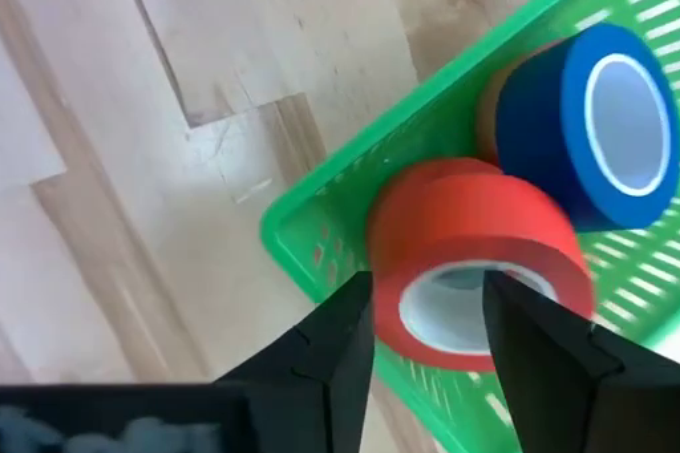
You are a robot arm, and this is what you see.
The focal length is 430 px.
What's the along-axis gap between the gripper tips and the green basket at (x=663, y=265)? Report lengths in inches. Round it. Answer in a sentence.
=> The approach-axis offset between the TCP and the green basket at (x=663, y=265) is 3 in.
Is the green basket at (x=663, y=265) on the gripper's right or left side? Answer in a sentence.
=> For alignment with the green basket at (x=663, y=265), the direction of travel is right.
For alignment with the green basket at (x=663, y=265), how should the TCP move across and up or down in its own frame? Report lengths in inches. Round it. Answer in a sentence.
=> Aligning the claw with the green basket at (x=663, y=265) in the end effector's frame takes 4 in to the right and 1 in down.
